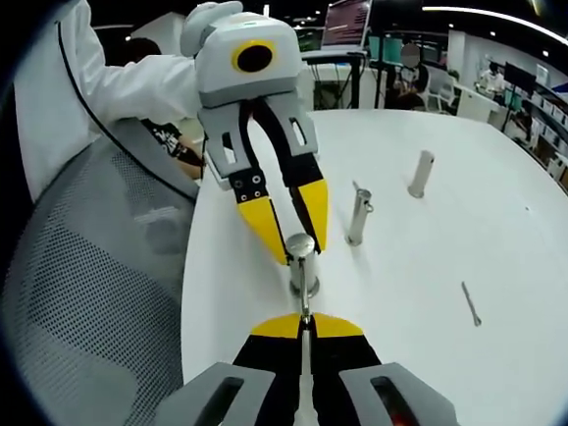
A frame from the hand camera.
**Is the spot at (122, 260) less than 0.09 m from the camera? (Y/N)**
N

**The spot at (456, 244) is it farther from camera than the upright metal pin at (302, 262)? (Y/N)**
Y

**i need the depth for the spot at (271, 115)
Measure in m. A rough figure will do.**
Roughly 0.15 m from the viewpoint.

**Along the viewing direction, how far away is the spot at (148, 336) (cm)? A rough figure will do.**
Close to 16 cm.

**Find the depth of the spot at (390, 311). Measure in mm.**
Close to 148 mm.

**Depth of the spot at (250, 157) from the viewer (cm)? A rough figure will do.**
About 14 cm.

